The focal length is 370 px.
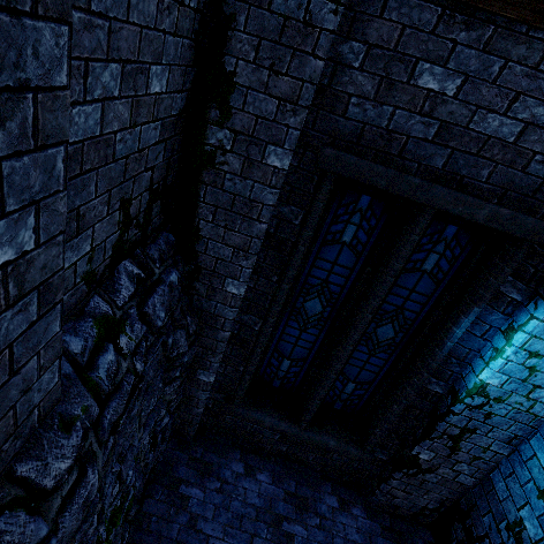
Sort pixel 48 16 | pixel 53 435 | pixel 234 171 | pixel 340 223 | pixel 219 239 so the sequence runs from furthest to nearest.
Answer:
pixel 340 223, pixel 219 239, pixel 234 171, pixel 53 435, pixel 48 16

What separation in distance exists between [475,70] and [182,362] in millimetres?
4000

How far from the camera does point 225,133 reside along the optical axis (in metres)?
3.41

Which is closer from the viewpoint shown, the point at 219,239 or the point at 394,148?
the point at 394,148

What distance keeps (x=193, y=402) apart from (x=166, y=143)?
3.55 m

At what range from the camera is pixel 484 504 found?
5022 millimetres

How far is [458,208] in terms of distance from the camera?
366 centimetres

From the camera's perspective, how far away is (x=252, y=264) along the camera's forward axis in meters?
4.03

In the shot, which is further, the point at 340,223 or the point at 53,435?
the point at 340,223

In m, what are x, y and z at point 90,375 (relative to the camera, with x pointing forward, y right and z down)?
(2.35, -1.22, 0.69)

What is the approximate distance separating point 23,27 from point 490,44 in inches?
136

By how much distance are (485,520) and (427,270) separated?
11.1 feet

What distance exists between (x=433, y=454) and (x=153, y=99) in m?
5.27

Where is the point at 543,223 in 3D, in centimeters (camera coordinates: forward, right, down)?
(365, 249, -44)

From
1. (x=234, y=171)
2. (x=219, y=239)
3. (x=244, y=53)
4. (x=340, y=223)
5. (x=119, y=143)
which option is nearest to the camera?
(x=119, y=143)

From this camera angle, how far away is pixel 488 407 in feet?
14.8

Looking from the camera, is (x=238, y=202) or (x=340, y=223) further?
(x=340, y=223)

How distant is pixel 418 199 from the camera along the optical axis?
366 cm

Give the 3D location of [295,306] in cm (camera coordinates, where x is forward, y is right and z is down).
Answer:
(494, 29, 46)

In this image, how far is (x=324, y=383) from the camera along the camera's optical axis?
4.90 meters

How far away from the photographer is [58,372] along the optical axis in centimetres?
188

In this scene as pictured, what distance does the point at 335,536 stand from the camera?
16.8 feet

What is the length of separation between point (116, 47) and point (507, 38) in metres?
3.01
